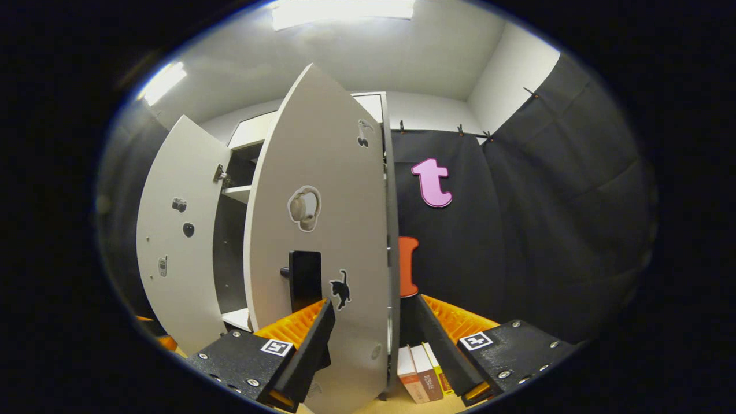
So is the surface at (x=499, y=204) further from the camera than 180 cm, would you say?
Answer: No
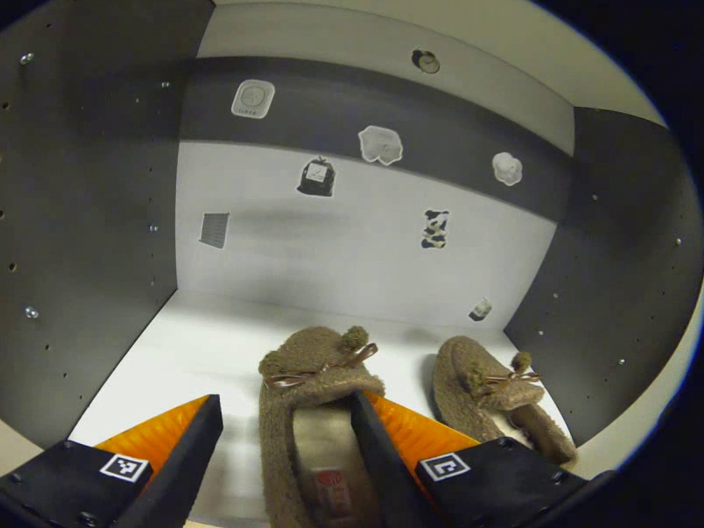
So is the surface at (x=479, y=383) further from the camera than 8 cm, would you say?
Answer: Yes
